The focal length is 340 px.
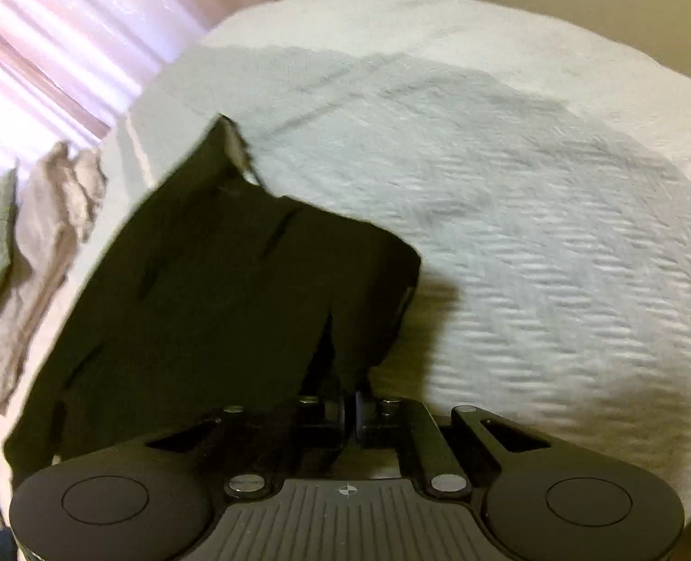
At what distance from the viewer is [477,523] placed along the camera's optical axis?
4.2 centimetres

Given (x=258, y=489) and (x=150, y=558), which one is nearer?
(x=150, y=558)

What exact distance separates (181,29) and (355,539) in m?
1.948

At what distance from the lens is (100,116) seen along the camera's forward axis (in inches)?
48.94

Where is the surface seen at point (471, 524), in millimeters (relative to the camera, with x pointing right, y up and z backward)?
(20, -39, -42)

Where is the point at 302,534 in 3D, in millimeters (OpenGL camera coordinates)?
(-7, -39, -41)

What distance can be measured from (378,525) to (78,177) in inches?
37.35

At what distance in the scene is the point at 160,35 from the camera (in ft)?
3.859

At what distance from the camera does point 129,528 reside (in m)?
0.036

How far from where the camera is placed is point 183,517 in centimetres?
4.2

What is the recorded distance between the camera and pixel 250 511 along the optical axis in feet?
0.148

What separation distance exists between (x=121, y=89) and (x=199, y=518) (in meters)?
1.905

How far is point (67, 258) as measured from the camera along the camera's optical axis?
2.001 feet

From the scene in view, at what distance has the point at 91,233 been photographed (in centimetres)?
58.4

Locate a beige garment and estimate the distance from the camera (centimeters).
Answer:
(50, 241), 58.0 centimeters
